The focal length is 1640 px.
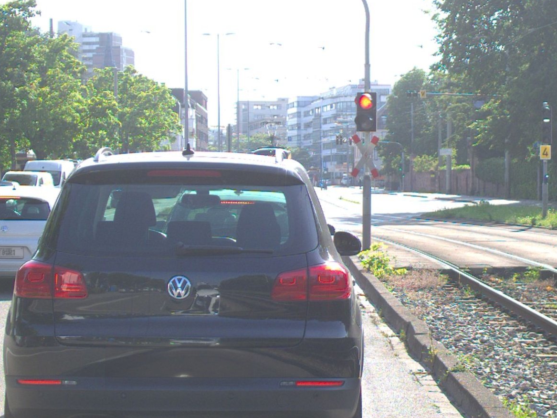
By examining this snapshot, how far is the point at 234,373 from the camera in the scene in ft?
25.0

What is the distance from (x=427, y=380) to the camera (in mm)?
12779

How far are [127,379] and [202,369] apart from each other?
530 mm

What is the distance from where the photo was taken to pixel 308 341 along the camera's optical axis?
768cm

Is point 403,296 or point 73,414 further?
point 403,296

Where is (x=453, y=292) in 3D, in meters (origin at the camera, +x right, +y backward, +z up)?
(2.40, -22.45, -1.14)

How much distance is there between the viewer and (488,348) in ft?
48.5

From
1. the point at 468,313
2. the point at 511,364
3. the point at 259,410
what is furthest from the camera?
the point at 468,313

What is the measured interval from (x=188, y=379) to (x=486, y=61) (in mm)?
69647

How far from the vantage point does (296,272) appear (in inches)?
301

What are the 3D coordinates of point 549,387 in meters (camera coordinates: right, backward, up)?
(2.04, -12.32, -1.34)

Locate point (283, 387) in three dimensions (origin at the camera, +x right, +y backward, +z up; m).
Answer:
(0.02, -7.57, -0.82)

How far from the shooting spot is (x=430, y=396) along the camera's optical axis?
470 inches

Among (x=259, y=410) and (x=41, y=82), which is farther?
(x=41, y=82)

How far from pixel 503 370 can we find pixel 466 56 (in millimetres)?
66234

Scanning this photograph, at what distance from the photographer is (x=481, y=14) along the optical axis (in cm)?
7569

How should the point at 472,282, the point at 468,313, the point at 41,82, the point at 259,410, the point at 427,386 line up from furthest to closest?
the point at 41,82
the point at 472,282
the point at 468,313
the point at 427,386
the point at 259,410

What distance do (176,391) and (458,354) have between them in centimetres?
619

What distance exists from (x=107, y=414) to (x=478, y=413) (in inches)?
154

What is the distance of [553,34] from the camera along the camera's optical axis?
73.4 meters

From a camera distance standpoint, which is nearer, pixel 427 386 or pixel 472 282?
pixel 427 386

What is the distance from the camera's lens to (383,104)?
30609 millimetres

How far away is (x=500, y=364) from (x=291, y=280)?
6301 millimetres
